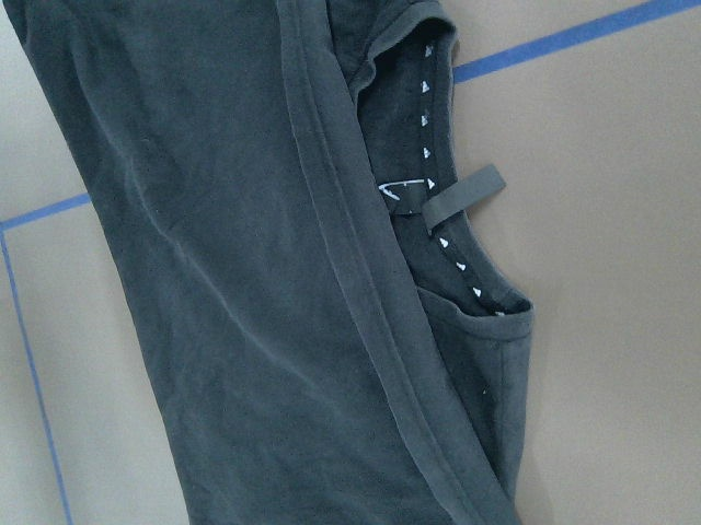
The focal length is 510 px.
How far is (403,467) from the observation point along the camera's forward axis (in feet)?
1.18

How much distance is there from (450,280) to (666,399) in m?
0.14

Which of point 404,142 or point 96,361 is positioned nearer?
point 404,142

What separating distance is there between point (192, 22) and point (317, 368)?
11.10 inches

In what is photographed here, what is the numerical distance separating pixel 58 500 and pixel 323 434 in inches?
15.56

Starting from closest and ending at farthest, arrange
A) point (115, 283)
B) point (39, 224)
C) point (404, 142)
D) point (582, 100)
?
1. point (582, 100)
2. point (404, 142)
3. point (115, 283)
4. point (39, 224)

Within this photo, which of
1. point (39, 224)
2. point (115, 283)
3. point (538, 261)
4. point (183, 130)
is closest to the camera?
point (538, 261)

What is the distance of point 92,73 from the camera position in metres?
0.43

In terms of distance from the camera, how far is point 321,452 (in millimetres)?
391

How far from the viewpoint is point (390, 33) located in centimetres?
31.2

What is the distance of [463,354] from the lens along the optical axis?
325 millimetres

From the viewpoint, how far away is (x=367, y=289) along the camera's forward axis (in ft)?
1.08

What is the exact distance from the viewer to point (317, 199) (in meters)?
0.33

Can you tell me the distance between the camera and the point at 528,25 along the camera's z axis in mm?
286

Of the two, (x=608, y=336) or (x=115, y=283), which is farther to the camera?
(x=115, y=283)

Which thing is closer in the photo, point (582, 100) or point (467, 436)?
point (582, 100)

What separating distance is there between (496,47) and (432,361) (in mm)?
196

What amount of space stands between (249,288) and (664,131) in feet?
0.96

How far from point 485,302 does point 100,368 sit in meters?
0.39

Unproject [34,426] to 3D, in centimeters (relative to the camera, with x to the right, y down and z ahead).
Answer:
(-36.4, 19.0, 57.8)

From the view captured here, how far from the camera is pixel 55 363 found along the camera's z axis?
0.54 meters

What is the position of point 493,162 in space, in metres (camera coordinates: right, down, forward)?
(0.085, -0.060, 0.306)

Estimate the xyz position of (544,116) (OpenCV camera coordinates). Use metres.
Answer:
(0.110, -0.083, 0.289)
